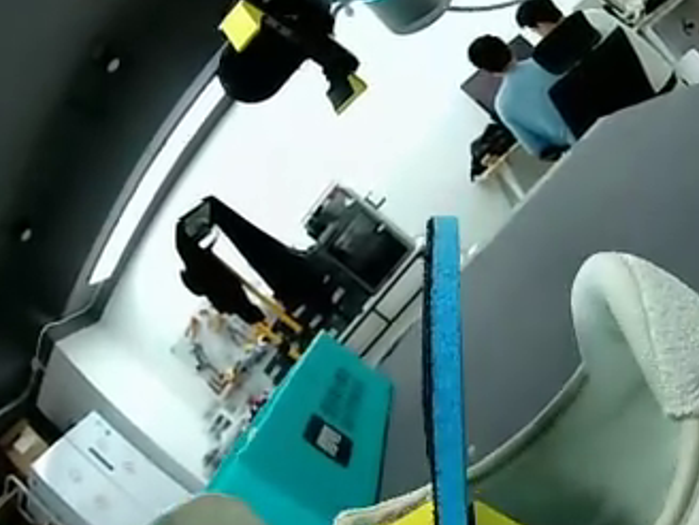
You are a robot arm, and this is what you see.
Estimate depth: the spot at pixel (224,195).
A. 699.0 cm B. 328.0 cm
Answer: B
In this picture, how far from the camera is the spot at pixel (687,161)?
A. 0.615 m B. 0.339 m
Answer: B
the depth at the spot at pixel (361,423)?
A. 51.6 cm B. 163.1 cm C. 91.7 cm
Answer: A
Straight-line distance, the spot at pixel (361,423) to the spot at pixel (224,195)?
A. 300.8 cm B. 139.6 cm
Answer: A
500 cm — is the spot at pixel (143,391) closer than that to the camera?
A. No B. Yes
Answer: B
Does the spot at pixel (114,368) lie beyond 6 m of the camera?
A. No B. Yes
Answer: A
